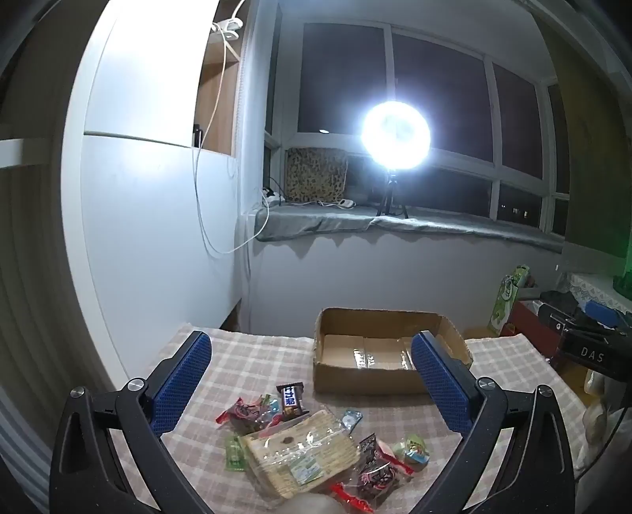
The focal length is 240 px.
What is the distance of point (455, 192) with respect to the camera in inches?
55.94

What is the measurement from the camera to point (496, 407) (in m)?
0.048

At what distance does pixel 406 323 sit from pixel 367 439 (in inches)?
10.45

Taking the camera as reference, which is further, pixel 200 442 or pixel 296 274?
pixel 296 274

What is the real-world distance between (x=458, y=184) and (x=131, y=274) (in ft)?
5.890

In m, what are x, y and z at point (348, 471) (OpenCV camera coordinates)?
(0.039, 0.221, 0.185)

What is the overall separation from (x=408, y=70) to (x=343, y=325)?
1.731 m

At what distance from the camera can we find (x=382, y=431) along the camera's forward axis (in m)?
0.258

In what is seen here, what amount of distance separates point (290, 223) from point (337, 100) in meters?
1.068

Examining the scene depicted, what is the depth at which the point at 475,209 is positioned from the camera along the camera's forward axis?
4.723 feet

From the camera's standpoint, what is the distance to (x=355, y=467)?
0.628ft

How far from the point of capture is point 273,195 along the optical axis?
110.2 cm

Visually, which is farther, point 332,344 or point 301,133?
point 301,133

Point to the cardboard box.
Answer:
(355, 379)

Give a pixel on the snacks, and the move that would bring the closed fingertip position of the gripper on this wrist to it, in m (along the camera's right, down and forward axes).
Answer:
(304, 446), offset (-0.007, 0.156, 0.070)

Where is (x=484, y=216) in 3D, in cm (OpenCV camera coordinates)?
(128.4, -35.2, 144.4)

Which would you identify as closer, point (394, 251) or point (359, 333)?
point (359, 333)

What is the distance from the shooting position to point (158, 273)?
39.6cm

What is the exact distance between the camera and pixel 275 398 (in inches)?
12.44
